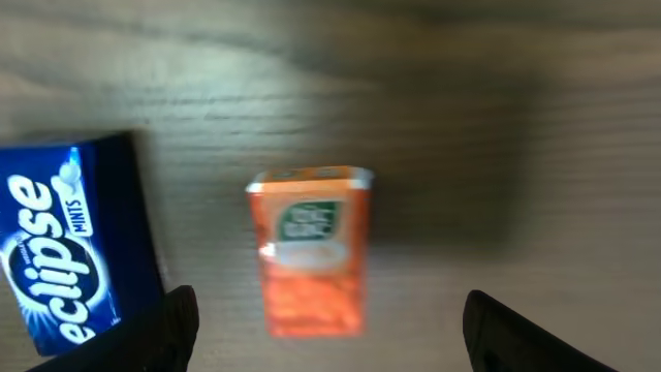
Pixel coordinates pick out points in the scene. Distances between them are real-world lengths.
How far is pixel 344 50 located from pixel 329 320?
0.10 meters

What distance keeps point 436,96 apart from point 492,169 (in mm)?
37

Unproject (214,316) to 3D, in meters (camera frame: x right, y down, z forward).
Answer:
(-0.048, 0.057, 0.147)

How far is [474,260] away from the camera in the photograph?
0.468 ft

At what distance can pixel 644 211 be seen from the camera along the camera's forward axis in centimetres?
13.8

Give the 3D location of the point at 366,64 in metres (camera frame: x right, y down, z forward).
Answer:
(0.015, -0.043, 0.118)

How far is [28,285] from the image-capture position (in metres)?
0.11

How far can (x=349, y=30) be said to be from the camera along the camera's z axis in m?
0.11

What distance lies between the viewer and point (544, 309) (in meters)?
0.15

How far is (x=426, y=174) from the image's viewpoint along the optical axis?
130 millimetres

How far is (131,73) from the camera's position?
0.12m

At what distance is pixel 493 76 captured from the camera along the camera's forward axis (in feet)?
0.40

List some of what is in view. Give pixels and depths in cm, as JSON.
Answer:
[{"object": "blue packet", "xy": [62, 248], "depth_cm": 11.0}]

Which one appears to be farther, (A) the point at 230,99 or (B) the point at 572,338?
(B) the point at 572,338

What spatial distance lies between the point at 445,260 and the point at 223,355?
109 mm

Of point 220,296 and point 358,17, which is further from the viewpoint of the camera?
point 220,296

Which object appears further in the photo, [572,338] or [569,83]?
[572,338]

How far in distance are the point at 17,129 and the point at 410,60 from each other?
0.14 meters
